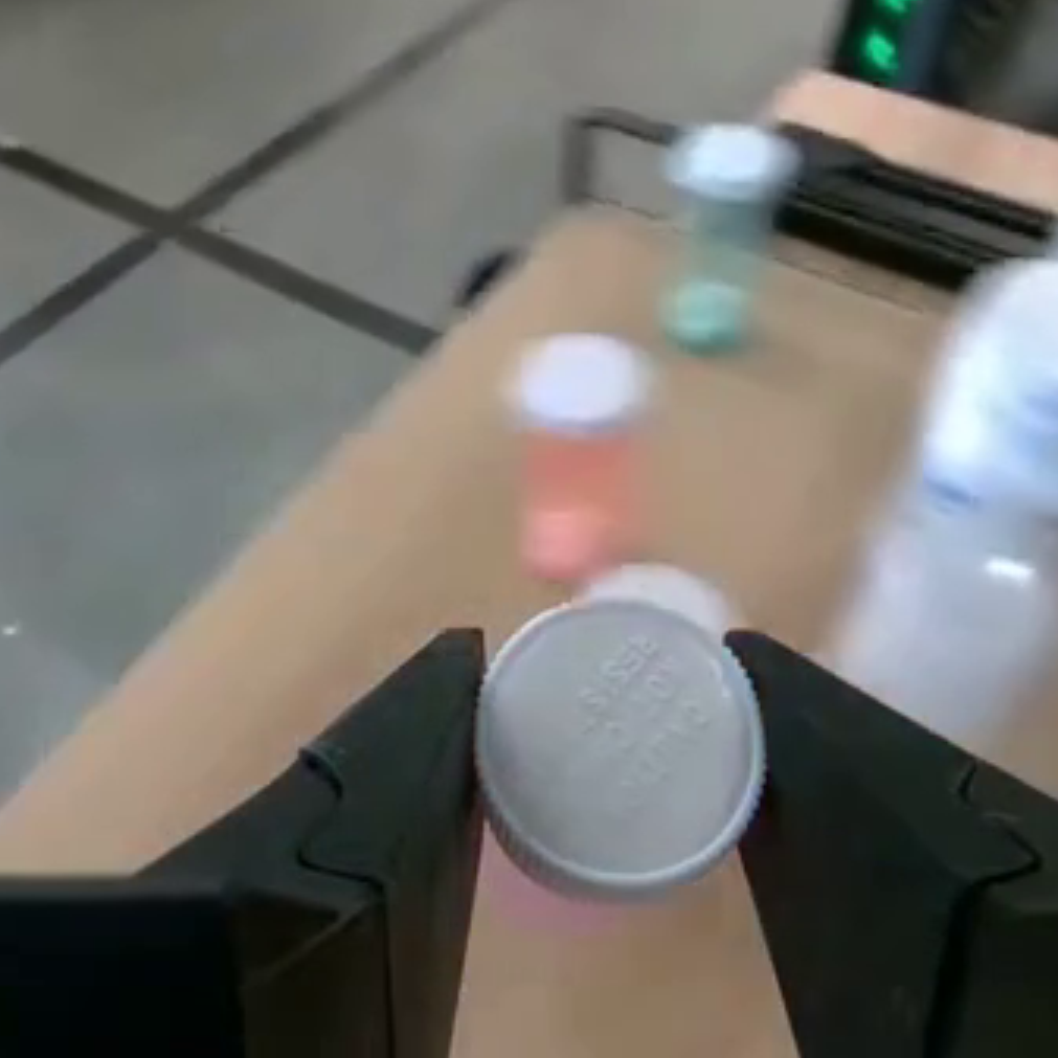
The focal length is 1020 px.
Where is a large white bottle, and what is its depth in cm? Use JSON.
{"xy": [971, 623], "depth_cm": 17.7}
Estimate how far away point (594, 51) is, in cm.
244.1
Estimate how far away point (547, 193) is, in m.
2.071
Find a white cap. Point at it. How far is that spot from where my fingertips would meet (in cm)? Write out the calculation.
Where the fingertips would meet: pixel (622, 683), depth ≈ 11.0 cm
White cap: pixel (623, 733), depth ≈ 9.2 cm
Ahead = object depth - fingertip depth = 9.2 - 11.0 = -1.8 cm
Right of the fingertips ≈ -0.2 cm
Down from the fingertips ≈ 0.1 cm
Straight-line distance = √(ahead² + right² + down²) = √((-1.8)² + (-0.2)² + 0.1²) = 1.8 cm
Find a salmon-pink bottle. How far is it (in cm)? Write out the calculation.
Pixel: (579, 384)
Edge pixels: (522, 456), (635, 456)
Size in pixels = 635 - 522 = 113 px
Actual size ≈ 2.5 cm
Distance = focal length × actual size / size in pixels = 1020 × 2.5 / 113 = 22.6 cm
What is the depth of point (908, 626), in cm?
18.0
